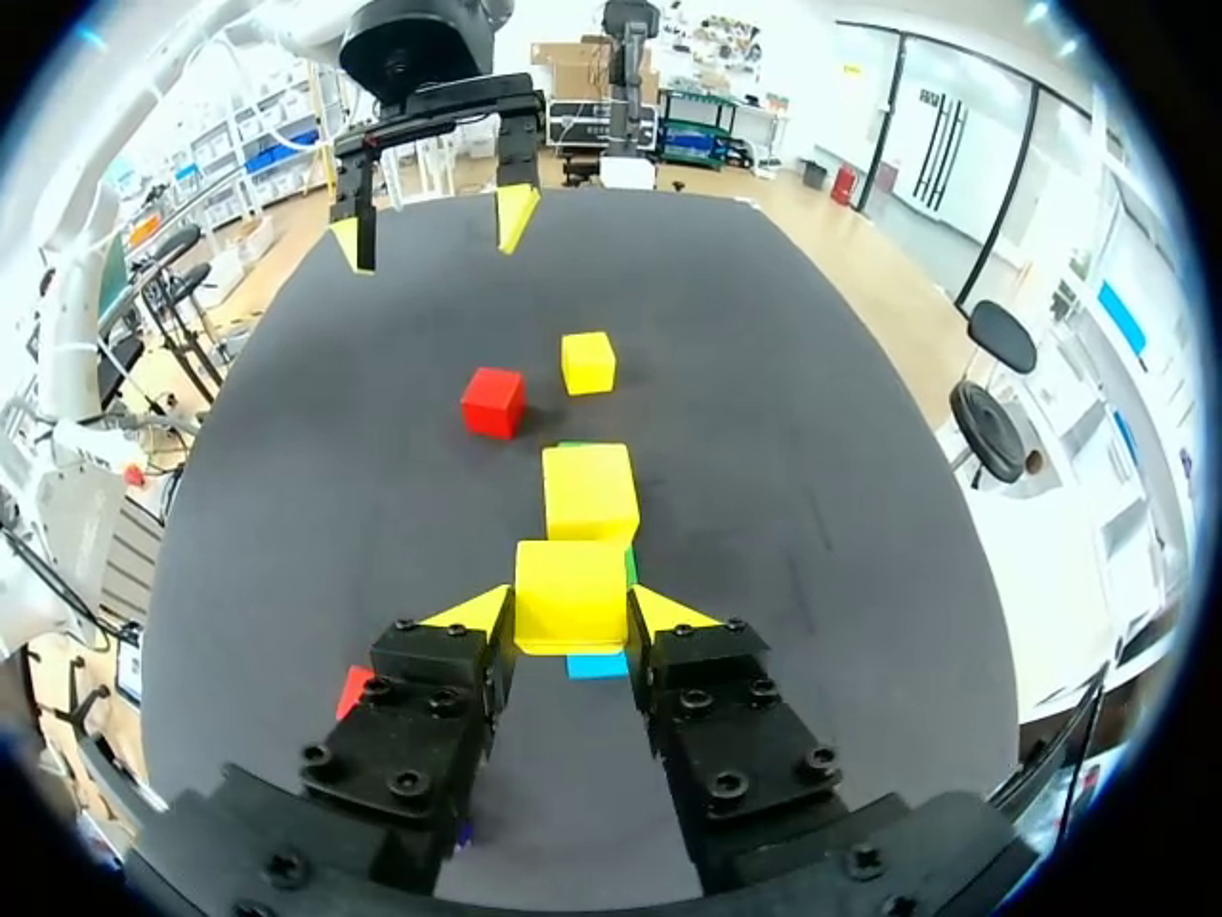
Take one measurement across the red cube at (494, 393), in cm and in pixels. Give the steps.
True size ≈ 4.0 cm
Endpoints: (488, 434), (499, 370)
Apparent size = √((499 − 488)² + (434 − 370)²) = 65 px
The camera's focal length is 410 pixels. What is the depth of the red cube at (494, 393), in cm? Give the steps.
Depth = focal length × true size ÷ apparent size = 410 × 4.0 ÷ 65 = 25.2 cm
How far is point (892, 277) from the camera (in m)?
2.125
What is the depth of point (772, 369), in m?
0.298
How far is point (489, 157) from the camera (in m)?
2.913
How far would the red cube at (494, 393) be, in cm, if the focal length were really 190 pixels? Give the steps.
Depth = focal length × true size ÷ apparent size = 190 × 4.0 ÷ 65 = 11.7 cm
